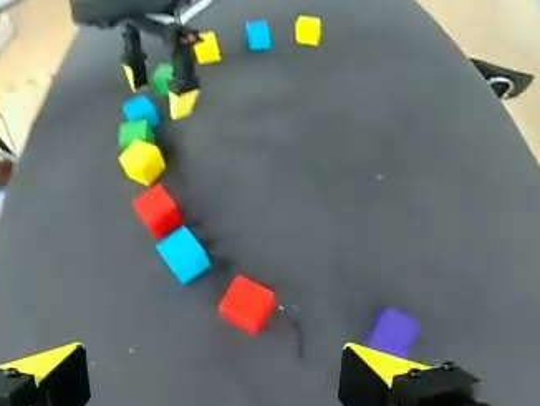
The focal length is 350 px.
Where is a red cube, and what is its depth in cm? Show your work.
Location: (250, 304)
Endpoints: (238, 325), (259, 284)
Size in pixels = sqrt((259 - 238)^2 + (325 - 284)^2) = 46 px
Actual size: about 3.4 cm
Distance from the camera = focal length * actual size / size in pixels = 350 * 3.4 / 46 = 25.9 cm
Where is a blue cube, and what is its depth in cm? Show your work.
Location: (179, 251)
Endpoints: (170, 236), (200, 276)
Size in pixels = sqrt((200 - 170)^2 + (276 - 236)^2) = 50 px
Actual size: about 4.1 cm
Distance from the camera = focal length * actual size / size in pixels = 350 * 4.1 / 50 = 28.7 cm
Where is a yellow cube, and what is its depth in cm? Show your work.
Location: (143, 159)
Endpoints: (128, 176), (158, 147)
Size in pixels = sqrt((158 - 128)^2 + (176 - 147)^2) = 42 px
Actual size: about 4.2 cm
Distance from the camera = focal length * actual size / size in pixels = 350 * 4.2 / 42 = 35.0 cm
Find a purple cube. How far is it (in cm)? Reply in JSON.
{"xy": [393, 337], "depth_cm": 21.9}
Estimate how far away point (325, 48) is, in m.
0.438
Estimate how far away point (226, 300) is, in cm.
25.4
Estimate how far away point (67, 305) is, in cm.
30.3
